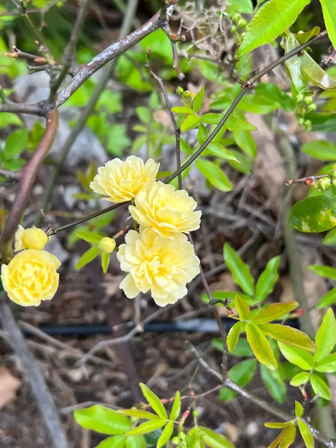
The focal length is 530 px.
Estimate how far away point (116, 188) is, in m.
0.186
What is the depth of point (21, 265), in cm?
18.6
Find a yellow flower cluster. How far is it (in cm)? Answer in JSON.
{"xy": [157, 229], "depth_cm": 17.9}
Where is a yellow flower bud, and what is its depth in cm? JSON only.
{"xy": [30, 238], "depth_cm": 18.9}
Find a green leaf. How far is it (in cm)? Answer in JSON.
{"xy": [102, 420], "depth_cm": 22.5}
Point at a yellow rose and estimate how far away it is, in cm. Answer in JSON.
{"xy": [157, 265], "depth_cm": 18.0}
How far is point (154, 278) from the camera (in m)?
0.183
